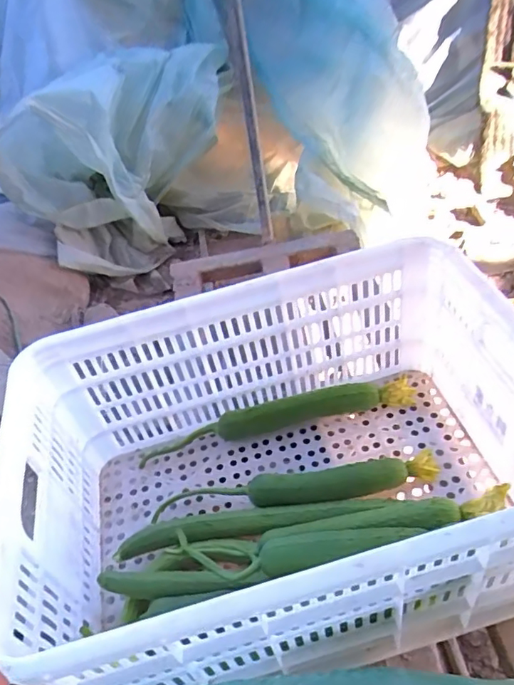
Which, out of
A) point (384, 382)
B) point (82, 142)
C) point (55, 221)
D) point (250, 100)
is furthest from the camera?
point (55, 221)

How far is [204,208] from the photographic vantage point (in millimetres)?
1716

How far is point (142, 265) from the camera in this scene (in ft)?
5.246

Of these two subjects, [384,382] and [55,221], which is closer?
[384,382]

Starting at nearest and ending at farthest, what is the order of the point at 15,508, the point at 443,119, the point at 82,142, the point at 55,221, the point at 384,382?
the point at 15,508 < the point at 384,382 < the point at 82,142 < the point at 55,221 < the point at 443,119

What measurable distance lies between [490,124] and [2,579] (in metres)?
1.851

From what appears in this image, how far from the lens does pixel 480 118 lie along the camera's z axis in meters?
1.746

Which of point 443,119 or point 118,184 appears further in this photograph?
point 443,119

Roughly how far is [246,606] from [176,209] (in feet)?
4.890

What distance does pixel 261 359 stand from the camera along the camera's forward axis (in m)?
0.823

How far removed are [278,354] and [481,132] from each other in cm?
136.2

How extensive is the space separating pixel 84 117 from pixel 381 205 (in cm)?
80.4

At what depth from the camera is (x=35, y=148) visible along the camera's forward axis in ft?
4.788

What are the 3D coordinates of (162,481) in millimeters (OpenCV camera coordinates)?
(-149, 219, 844)

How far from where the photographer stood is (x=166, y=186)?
1.747 m

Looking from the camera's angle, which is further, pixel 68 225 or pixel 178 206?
pixel 178 206

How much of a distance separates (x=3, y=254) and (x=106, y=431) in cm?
82.2

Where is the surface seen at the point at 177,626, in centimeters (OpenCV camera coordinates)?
(-6.5, 23.4, 44.1)

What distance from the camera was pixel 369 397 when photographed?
0.843m

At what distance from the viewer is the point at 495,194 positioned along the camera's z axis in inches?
67.02

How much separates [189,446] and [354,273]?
1.251 feet

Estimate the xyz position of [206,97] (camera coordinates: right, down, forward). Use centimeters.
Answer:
(-16.3, -78.6, 171.6)

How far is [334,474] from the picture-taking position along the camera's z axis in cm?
74.4
